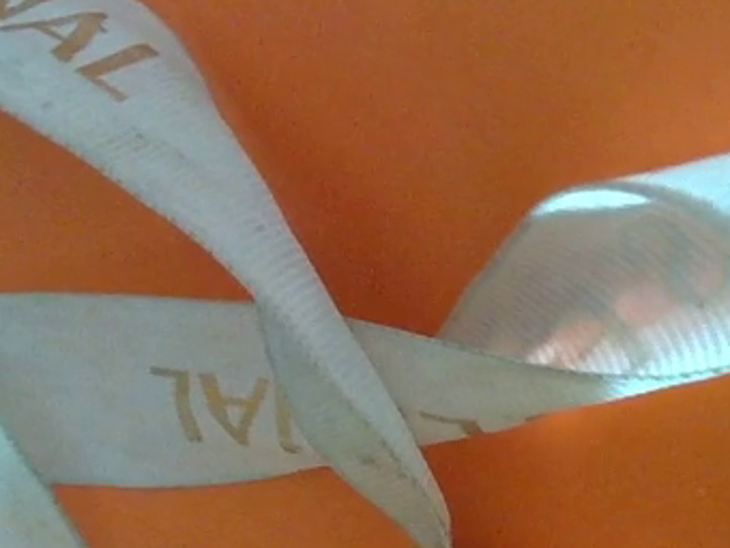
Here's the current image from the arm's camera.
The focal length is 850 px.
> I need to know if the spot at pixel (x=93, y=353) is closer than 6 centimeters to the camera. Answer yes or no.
No.
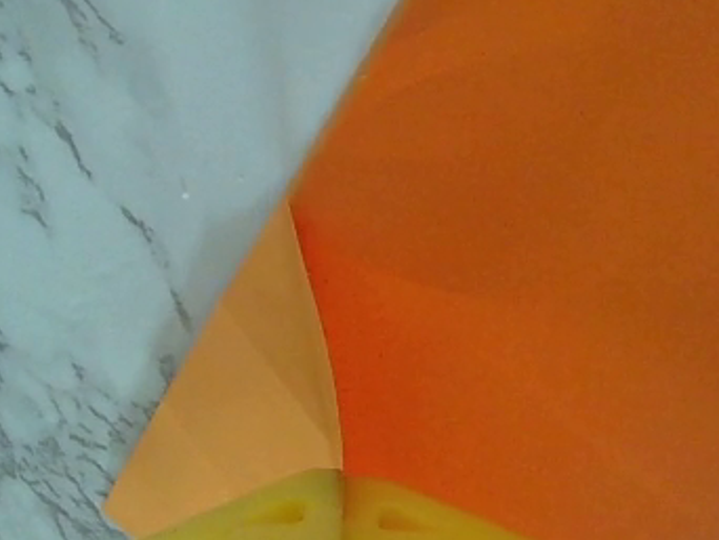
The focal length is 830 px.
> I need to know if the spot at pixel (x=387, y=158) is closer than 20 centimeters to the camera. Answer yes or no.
Yes.
